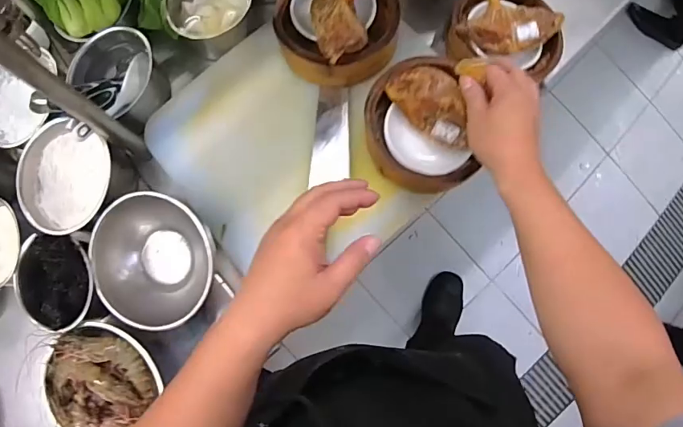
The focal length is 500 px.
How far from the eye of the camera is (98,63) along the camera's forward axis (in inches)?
24.45

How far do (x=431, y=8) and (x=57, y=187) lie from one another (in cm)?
62.8

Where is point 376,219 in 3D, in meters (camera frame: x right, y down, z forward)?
(0.046, 0.008, 0.656)

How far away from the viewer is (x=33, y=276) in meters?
0.605

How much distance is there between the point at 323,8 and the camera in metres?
0.564

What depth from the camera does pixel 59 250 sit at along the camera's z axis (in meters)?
0.584

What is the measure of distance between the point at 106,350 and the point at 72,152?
28.7 centimetres

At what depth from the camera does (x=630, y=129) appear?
155.4cm

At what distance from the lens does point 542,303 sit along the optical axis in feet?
1.450

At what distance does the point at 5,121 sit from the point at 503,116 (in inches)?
28.69

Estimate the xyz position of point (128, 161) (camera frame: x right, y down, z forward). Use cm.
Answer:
(-31.6, -7.3, 68.2)

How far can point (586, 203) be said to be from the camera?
5.058 feet

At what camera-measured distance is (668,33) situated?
5.048ft

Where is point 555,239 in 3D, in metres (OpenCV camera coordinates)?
(0.196, 0.027, 0.426)

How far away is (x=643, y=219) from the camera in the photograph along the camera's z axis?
1497 millimetres
